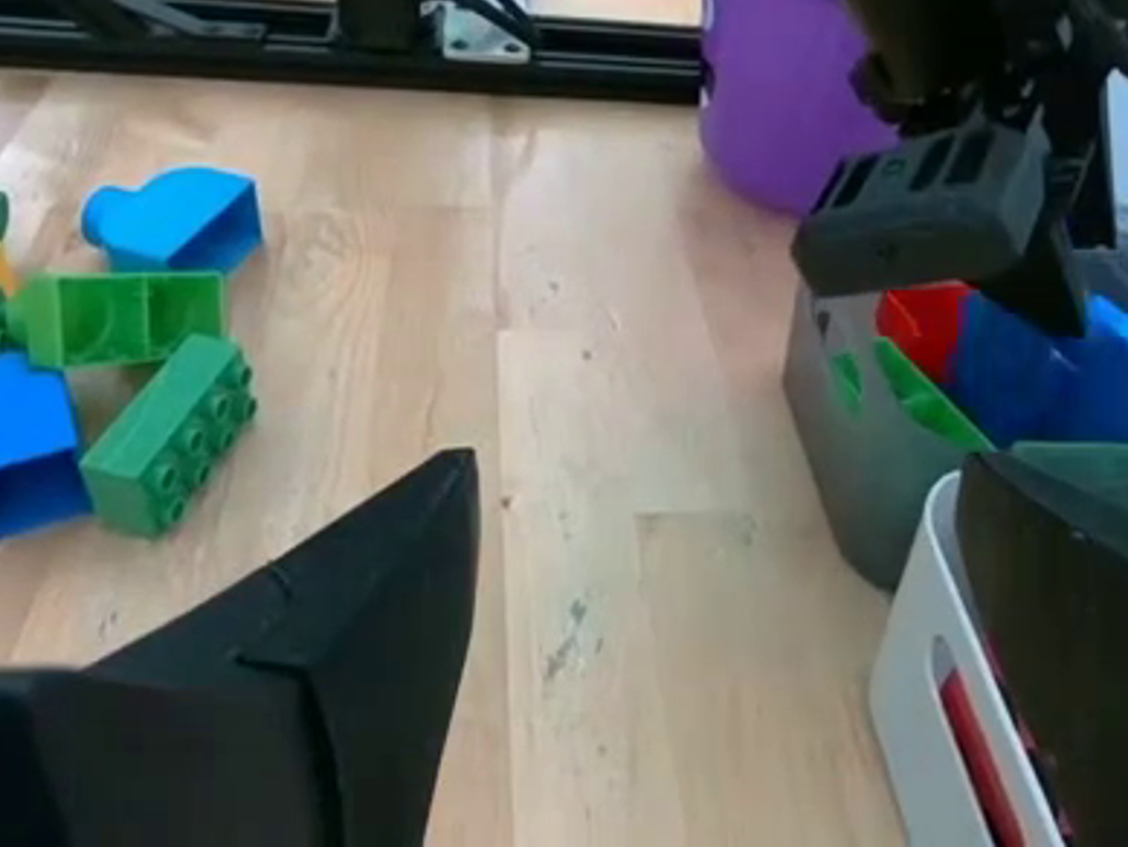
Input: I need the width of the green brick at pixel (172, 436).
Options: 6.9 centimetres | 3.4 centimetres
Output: 3.4 centimetres
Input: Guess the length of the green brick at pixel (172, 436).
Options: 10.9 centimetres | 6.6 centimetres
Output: 6.6 centimetres
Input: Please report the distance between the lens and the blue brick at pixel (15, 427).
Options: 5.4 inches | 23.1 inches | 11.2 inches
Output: 11.2 inches
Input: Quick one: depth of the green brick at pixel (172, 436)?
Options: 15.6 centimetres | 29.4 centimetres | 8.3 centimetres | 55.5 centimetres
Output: 29.4 centimetres
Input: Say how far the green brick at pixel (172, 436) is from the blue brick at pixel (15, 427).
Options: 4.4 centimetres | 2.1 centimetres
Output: 4.4 centimetres
